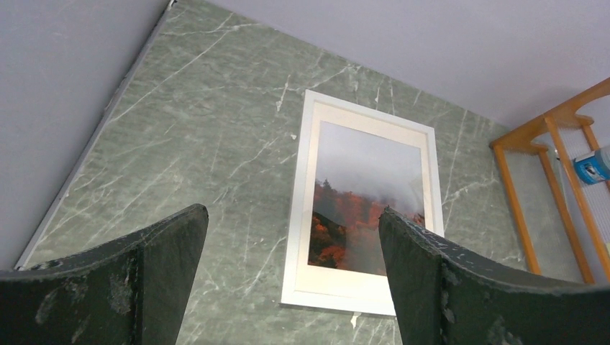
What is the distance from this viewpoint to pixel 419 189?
2.267 feet

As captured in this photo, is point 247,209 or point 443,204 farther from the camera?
point 443,204

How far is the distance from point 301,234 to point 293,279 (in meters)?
0.079

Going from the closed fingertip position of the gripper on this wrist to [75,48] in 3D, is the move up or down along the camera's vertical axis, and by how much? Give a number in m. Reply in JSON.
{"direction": "up", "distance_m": 0.188}

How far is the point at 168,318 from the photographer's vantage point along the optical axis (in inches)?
4.26

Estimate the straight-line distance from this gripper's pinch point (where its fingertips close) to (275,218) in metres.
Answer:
0.421

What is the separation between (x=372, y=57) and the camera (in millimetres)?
767

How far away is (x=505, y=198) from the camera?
0.775m

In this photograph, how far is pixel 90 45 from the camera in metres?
0.446

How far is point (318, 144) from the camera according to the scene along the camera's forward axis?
2.129ft

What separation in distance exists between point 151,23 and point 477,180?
0.821m

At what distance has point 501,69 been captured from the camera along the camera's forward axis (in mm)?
729

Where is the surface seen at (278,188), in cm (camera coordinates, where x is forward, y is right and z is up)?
(58.7, -4.9, -2.7)

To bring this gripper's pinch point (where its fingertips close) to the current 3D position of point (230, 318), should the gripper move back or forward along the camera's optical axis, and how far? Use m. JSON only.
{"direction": "forward", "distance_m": 0.331}

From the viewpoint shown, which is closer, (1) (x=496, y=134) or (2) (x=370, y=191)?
(2) (x=370, y=191)

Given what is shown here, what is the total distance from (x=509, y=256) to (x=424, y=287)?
0.773 m

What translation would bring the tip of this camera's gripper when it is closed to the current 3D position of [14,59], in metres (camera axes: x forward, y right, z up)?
(0.175, -0.299, 0.139)

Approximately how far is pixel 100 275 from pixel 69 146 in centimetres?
51.1

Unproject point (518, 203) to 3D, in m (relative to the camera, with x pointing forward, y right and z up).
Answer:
(0.746, 0.520, -0.071)

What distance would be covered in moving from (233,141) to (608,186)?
0.797m

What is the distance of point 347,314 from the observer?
0.540 m

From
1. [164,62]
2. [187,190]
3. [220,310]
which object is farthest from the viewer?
[164,62]

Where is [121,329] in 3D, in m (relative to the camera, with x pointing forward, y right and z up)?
(0.080, -0.048, -0.040)

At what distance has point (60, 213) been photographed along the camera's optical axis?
459mm

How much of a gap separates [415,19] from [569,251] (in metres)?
0.675

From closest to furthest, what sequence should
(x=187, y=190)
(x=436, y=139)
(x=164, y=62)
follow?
(x=187, y=190) < (x=164, y=62) < (x=436, y=139)

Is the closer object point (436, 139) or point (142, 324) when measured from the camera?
point (142, 324)
